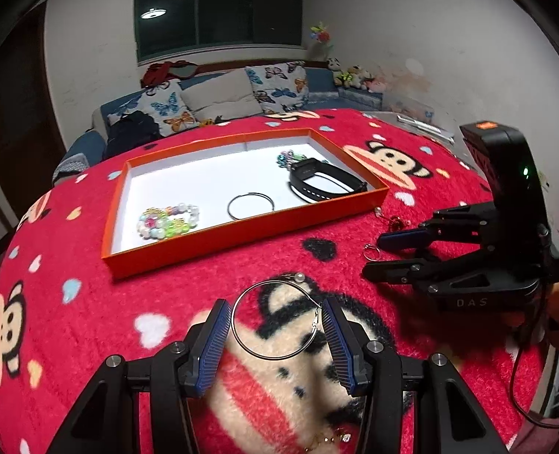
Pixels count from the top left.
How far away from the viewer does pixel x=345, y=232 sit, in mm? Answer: 225
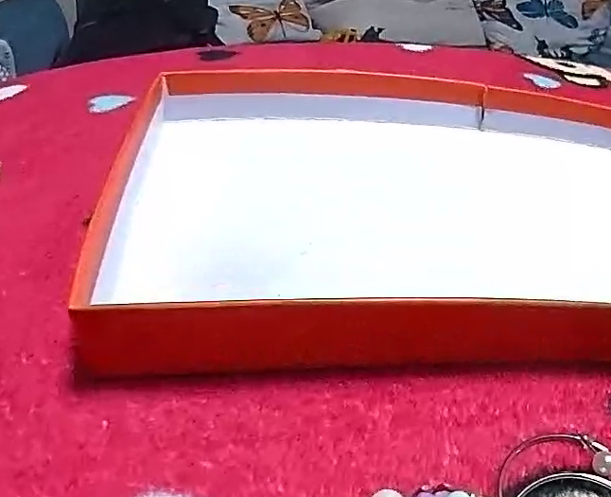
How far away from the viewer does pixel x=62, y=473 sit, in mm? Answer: 156
